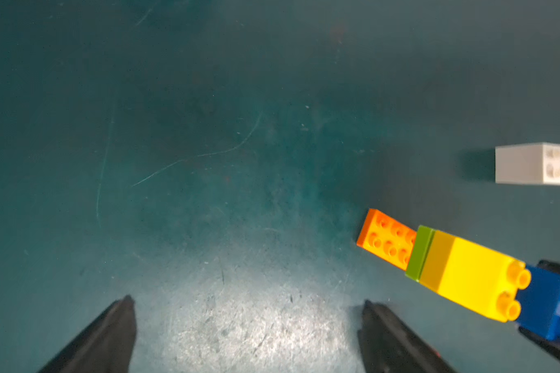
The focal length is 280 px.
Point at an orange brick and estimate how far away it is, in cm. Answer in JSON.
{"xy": [387, 237], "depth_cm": 22.4}
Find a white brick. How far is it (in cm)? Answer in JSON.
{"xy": [533, 164], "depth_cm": 24.0}
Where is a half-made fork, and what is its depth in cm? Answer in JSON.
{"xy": [455, 266], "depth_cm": 14.4}
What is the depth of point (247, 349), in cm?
20.7
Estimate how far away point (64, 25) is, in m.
0.190
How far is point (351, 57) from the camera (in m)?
0.238
